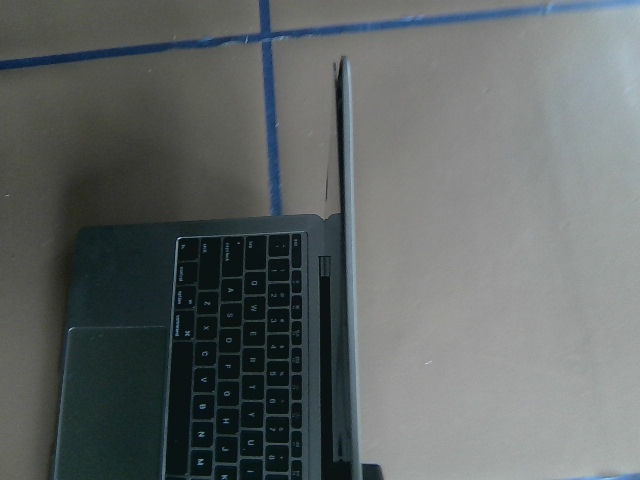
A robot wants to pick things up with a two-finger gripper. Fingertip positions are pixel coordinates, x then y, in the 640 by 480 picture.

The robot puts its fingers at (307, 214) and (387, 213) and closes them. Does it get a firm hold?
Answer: Yes

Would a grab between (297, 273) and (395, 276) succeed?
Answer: Yes

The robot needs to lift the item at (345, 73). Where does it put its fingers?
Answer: [[311, 220], [378, 211]]

